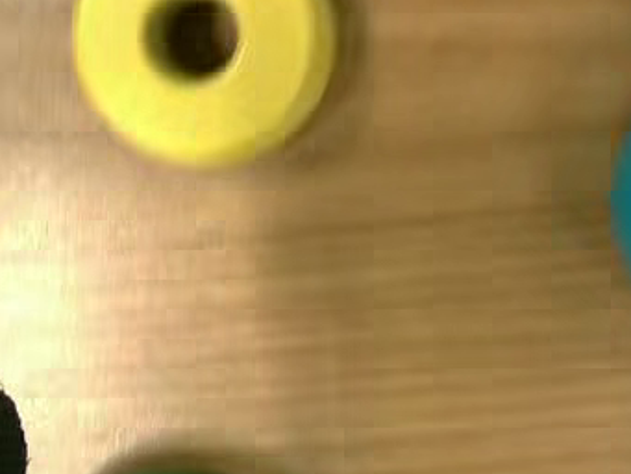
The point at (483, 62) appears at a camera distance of 14.5 cm.
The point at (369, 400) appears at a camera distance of 16.0 cm.
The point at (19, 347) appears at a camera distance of 16.1 cm.
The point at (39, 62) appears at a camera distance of 14.9 cm.
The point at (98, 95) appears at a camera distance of 13.0 cm.
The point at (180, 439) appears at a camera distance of 16.3 cm.
